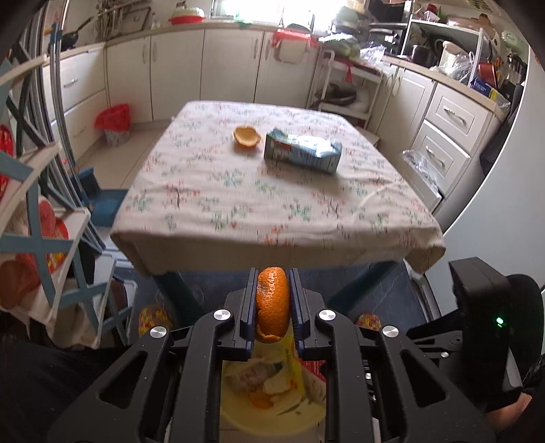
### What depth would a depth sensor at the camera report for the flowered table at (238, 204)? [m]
0.252 metres

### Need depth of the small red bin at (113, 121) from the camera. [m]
0.949 metres

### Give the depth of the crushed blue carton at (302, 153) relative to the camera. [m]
0.314 metres

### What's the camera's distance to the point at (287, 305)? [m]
0.097 metres

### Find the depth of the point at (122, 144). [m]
1.105 metres

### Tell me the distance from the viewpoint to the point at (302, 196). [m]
0.283 metres

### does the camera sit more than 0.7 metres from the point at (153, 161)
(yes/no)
No

